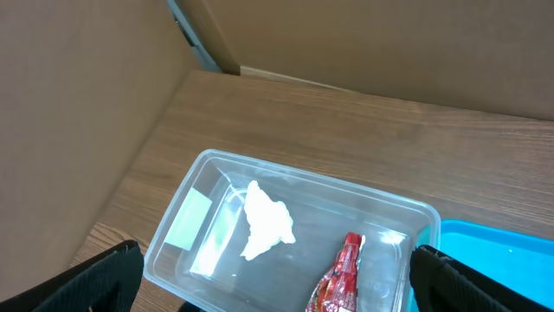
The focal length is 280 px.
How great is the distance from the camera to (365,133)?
1.577 ft

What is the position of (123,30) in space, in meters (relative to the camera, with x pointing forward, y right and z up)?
(0.504, -0.279, 0.229)

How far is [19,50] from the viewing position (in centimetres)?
38.2

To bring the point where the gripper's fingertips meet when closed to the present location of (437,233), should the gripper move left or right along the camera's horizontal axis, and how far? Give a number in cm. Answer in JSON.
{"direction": "right", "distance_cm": 16.6}

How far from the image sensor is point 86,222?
0.52 m

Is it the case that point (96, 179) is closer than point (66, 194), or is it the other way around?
point (66, 194)

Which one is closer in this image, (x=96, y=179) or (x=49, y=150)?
(x=49, y=150)

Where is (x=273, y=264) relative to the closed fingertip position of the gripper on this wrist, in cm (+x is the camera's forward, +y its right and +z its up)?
(31.3, -0.5, -12.3)

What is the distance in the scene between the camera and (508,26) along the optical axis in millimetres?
327

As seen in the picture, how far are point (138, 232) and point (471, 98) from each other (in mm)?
599

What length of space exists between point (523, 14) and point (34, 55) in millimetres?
627

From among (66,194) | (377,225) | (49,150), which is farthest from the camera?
(66,194)

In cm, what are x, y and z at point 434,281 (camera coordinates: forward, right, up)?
(8.2, 4.6, -3.6)

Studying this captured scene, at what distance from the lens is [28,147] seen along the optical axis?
16.29 inches

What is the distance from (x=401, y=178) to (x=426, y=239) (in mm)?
138

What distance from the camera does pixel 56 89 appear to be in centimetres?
43.1

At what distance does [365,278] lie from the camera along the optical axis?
37.3 cm

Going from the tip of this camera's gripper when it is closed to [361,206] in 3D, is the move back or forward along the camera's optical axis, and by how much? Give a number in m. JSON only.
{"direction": "forward", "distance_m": 0.281}

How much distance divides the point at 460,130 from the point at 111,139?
610 millimetres

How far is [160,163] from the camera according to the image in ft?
1.83

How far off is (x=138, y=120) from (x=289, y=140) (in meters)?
0.32

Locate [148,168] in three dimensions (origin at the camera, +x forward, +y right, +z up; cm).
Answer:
(56.0, -25.8, -2.3)

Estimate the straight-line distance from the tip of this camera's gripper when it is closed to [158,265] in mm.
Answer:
321

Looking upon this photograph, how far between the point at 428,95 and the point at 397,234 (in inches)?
9.70

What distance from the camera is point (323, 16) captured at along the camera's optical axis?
432 mm

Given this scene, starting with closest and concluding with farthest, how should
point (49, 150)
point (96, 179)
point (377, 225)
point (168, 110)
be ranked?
point (377, 225) < point (49, 150) < point (96, 179) < point (168, 110)

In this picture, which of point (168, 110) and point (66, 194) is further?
point (168, 110)
